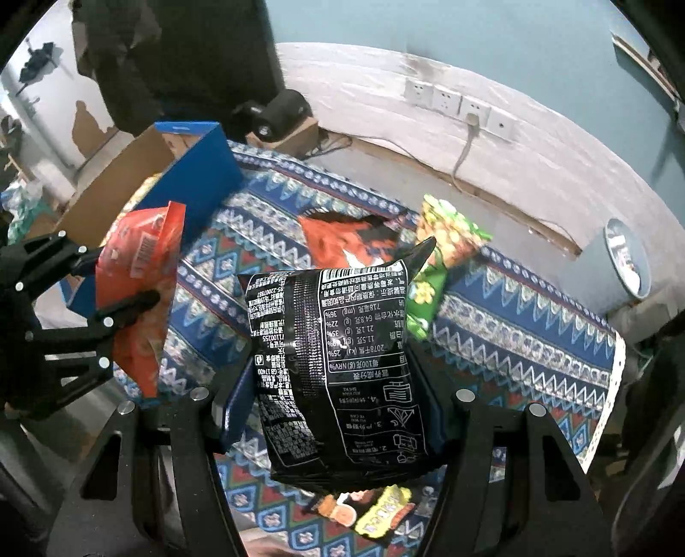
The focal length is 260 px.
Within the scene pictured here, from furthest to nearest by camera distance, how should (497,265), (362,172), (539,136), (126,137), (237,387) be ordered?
(126,137)
(362,172)
(539,136)
(497,265)
(237,387)

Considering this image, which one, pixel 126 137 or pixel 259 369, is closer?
pixel 259 369

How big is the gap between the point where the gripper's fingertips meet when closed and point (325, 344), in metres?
0.045

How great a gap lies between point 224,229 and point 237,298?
9.6cm

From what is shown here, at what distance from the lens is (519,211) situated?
0.712 m

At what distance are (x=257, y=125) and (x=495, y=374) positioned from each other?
95.8cm

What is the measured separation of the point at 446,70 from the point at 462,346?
2.285 feet

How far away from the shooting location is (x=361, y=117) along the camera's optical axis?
81.0cm

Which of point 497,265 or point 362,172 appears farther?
point 362,172

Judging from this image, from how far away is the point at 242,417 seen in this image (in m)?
0.076

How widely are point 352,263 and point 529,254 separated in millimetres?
777

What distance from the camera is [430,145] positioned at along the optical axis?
749 millimetres

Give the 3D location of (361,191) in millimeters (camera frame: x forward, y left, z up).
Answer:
(329, -39, 111)

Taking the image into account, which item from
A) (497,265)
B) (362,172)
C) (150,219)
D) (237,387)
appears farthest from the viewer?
(362,172)

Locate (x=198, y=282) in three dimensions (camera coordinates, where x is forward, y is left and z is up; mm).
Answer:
(300, 167, -6)

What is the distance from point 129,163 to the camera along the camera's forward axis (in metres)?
0.357

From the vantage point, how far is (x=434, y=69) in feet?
1.689

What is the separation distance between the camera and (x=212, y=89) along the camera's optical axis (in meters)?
0.633

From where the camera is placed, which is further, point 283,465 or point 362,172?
point 362,172

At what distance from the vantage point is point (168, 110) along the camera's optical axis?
560 millimetres

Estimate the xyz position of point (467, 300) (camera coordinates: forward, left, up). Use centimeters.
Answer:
(26.9, -15.3, -2.6)

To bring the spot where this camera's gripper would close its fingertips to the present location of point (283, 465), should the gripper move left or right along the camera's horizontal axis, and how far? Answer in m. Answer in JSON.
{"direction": "left", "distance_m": 0.022}

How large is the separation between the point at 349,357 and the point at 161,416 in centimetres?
6.6

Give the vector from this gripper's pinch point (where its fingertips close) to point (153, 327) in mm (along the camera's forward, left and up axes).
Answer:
(34, 134, -1)

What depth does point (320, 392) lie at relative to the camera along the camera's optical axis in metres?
0.085

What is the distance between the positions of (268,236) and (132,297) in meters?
0.203

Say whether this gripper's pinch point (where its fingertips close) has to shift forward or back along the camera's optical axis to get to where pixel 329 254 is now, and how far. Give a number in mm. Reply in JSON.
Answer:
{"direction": "forward", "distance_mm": 95}
